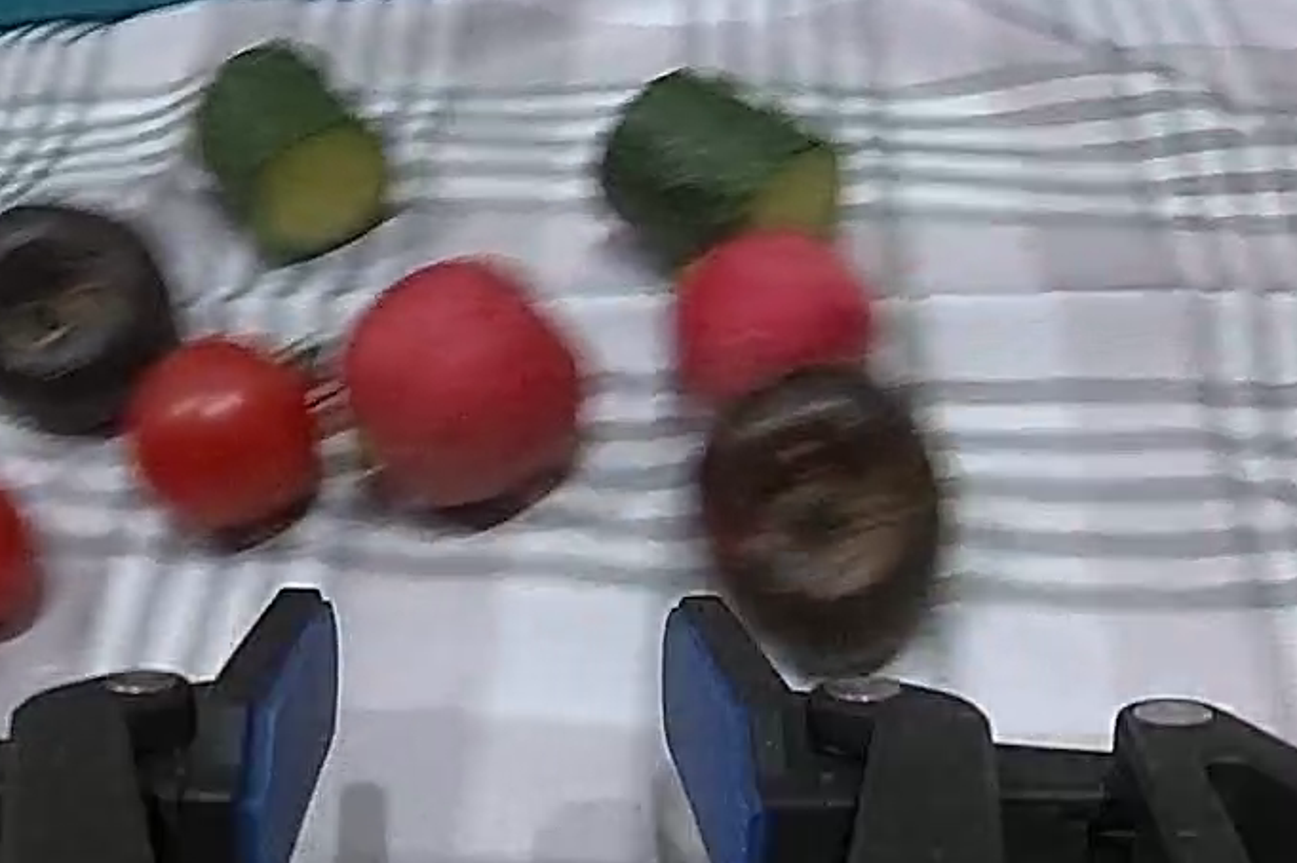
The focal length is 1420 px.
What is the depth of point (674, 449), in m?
0.242
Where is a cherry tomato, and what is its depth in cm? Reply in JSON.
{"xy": [225, 415], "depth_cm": 22.8}
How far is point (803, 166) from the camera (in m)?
0.249
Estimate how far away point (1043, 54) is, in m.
0.298
